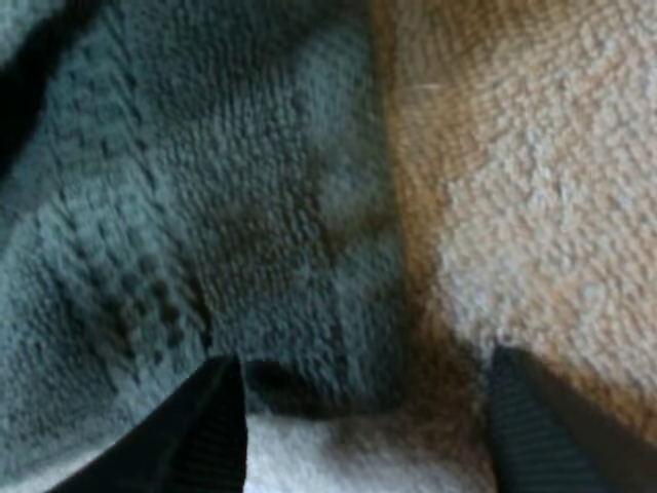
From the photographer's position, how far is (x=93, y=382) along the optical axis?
134mm

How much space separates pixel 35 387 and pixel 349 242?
76 millimetres

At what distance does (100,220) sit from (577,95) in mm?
91

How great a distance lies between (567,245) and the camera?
10.7 centimetres

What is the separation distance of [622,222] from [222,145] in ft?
0.236

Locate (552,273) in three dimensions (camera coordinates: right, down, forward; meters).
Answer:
(0.037, 0.003, 0.108)

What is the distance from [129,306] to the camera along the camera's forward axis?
0.128 meters

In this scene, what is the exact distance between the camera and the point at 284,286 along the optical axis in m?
0.120

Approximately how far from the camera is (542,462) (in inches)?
3.63

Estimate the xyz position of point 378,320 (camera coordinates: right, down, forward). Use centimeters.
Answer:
(0.8, 1.2, 11.6)

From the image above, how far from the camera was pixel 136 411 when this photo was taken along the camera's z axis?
0.438 ft

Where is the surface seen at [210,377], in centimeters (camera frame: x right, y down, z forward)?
(-2.0, 1.9, 9.9)

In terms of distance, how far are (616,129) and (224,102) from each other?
69mm

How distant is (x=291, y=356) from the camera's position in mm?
122

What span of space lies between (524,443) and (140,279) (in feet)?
0.255

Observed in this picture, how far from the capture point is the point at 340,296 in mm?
117

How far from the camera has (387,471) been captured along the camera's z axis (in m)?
0.122

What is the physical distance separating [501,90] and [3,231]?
0.103m
